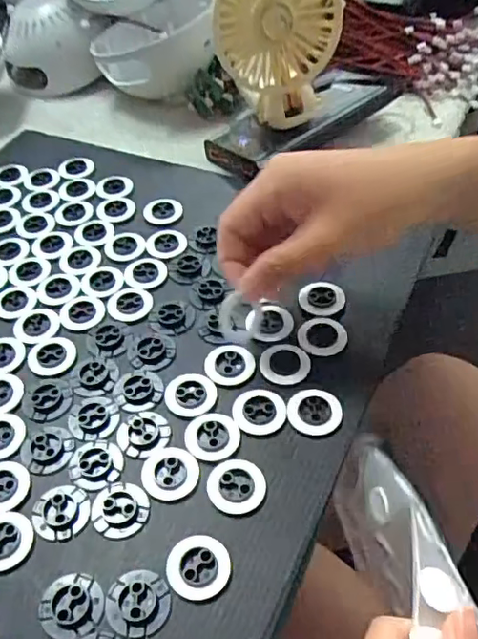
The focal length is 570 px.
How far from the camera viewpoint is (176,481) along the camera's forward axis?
27.6 centimetres

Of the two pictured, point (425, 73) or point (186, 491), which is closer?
point (186, 491)

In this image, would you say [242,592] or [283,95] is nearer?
[242,592]

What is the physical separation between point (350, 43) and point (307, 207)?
1.091ft

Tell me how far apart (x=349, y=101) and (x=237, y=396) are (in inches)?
11.64

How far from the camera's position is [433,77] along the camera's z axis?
0.553 m

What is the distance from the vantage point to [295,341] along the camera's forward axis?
1.115 ft

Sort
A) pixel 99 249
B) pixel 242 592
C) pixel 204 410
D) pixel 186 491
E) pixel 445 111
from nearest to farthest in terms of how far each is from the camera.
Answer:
pixel 242 592
pixel 186 491
pixel 204 410
pixel 99 249
pixel 445 111

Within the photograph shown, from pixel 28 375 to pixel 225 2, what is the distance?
0.283 metres

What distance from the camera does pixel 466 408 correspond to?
2.170ft

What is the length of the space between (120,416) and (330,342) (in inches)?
5.00

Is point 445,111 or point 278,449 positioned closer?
point 278,449

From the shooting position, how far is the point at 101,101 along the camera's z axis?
54.0cm

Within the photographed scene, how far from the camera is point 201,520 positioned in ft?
0.864

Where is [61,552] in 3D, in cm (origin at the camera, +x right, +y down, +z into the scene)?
(-8.2, 10.8, 25.3)

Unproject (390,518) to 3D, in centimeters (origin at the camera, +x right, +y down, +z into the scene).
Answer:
(7.5, 9.9, 28.0)

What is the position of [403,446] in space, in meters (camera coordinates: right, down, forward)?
(0.194, 0.151, 0.673)

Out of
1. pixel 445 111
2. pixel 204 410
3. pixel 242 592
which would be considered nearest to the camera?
pixel 242 592

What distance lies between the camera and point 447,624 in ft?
0.714

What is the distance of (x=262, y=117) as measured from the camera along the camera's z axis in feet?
1.466

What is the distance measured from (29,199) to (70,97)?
16.3 centimetres

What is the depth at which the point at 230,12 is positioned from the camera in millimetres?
419

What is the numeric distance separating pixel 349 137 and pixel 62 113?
25.7 centimetres
